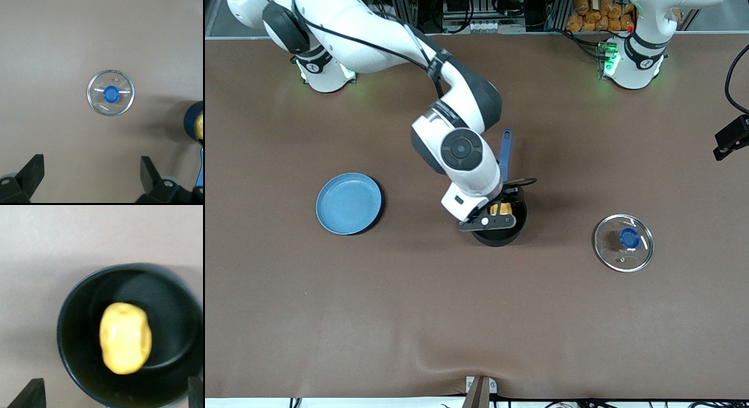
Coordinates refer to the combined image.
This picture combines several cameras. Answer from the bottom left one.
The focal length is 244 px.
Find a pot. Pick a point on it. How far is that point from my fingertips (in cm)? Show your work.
Where the fingertips would meet: at (116, 381), depth ≈ 16.4 cm
Pot: at (188, 329), depth ≈ 32.4 cm
Ahead = object depth − fingertip depth = 32.4 − 16.4 = 16.0 cm
Right of the fingertips ≈ 8.5 cm
Down from the fingertips ≈ -1.0 cm
Total distance = √(ahead² + right² + down²) = √(16.0² + 8.5² + (-1.0)²) = 18.1 cm
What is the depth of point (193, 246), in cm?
31.2
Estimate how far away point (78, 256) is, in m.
0.340
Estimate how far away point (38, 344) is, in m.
0.381
